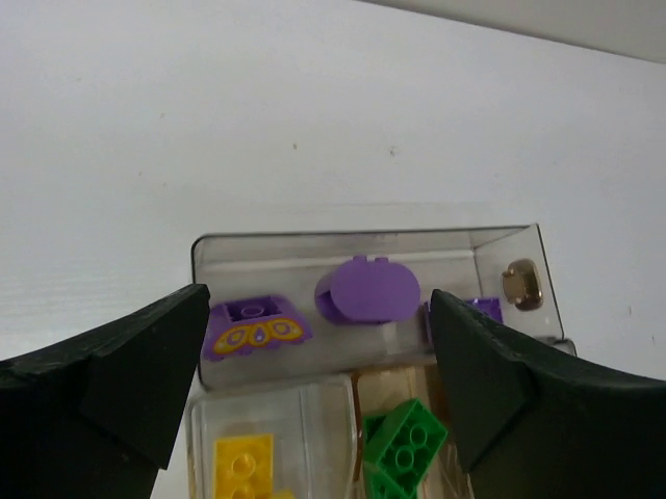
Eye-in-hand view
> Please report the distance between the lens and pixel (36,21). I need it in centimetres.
approximately 26.0 cm
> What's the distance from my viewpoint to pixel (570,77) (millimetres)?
approximately 438 mm
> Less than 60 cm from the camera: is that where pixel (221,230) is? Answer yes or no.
yes
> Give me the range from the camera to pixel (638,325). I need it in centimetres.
approximately 38.3 cm
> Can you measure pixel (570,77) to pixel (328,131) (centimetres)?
approximately 30.5 cm
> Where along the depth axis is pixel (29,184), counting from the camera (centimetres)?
approximately 23.6 cm
